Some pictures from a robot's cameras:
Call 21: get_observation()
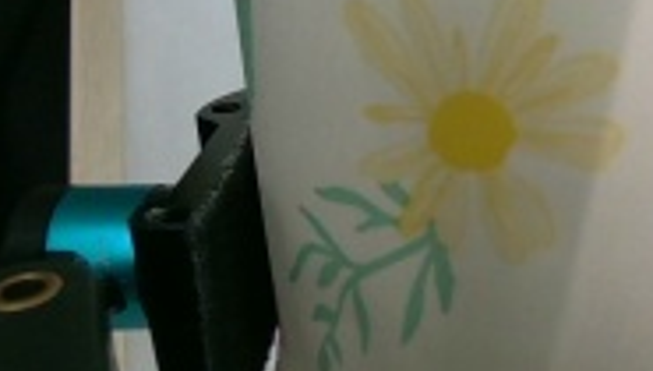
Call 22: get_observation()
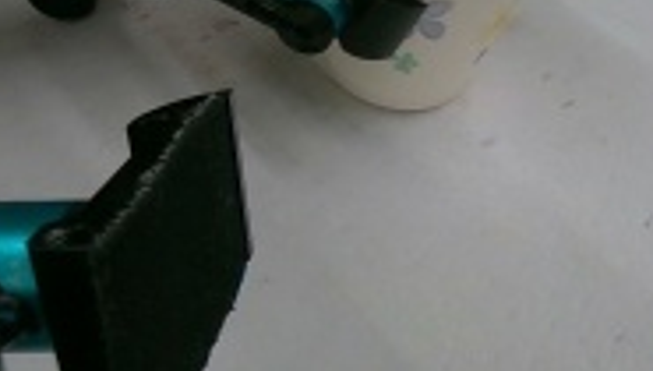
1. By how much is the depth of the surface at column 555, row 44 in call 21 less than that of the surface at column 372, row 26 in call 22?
141mm
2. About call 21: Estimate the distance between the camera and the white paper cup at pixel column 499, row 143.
65mm
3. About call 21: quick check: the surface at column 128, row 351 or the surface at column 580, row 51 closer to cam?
the surface at column 580, row 51
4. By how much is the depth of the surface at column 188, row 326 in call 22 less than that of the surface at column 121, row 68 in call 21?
112mm
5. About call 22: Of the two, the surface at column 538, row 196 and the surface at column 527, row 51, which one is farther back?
the surface at column 527, row 51
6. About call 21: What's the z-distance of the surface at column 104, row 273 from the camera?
88mm
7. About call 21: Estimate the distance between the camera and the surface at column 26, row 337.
69mm
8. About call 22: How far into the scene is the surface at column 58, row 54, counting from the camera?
285mm
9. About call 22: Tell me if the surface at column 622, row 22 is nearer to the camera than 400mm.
yes
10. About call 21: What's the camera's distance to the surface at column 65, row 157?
315mm
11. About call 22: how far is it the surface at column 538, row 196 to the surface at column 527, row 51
68mm
